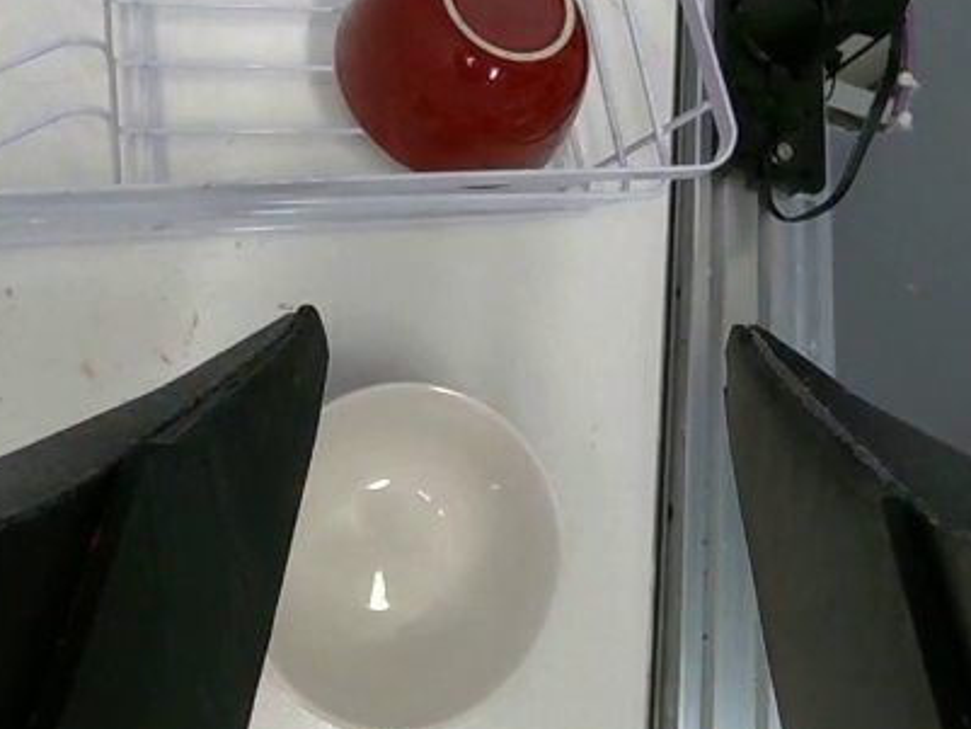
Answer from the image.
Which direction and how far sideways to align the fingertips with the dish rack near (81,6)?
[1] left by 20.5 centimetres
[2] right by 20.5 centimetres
1
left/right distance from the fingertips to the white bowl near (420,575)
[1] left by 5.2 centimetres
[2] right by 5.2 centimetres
1
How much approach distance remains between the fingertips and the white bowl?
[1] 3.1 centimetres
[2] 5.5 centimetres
2
